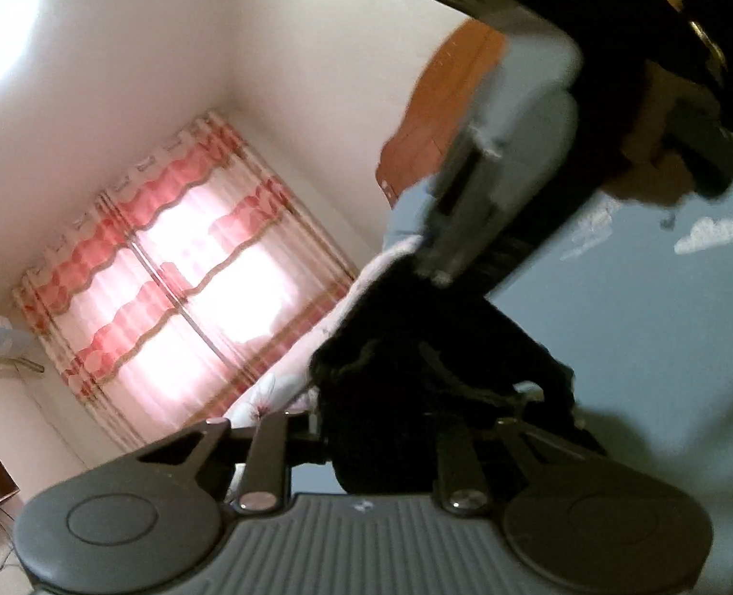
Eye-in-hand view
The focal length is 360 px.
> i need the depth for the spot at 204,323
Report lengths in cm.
Relative to the camera, the spot at 204,323 sits at a depth of 237.9 centimeters.
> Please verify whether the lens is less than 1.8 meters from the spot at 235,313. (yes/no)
No.
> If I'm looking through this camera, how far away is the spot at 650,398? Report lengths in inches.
The camera is separated from the spot at 650,398 by 10.5 inches.
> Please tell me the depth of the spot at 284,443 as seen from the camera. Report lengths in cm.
Looking through the camera, the spot at 284,443 is about 8.3 centimeters away.
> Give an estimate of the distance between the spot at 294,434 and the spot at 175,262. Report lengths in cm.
The distance from the spot at 294,434 to the spot at 175,262 is 268.4 centimeters.
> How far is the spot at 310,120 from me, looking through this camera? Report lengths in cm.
In camera coordinates, the spot at 310,120 has a depth of 219.0 centimeters.
